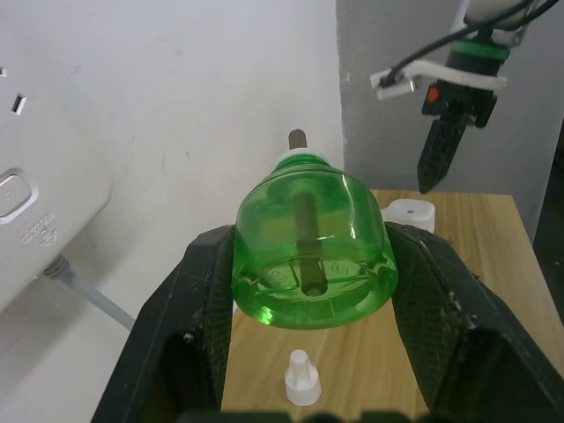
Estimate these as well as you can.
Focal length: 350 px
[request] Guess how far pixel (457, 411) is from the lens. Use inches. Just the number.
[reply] 2.6
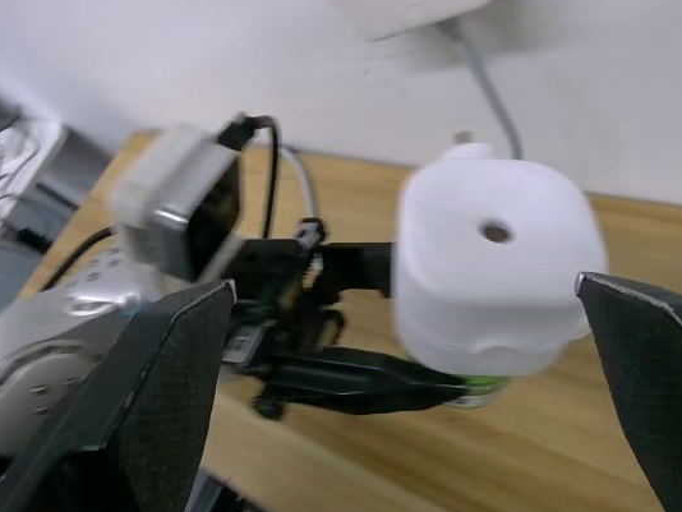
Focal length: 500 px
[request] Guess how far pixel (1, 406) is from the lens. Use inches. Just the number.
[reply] 8.6
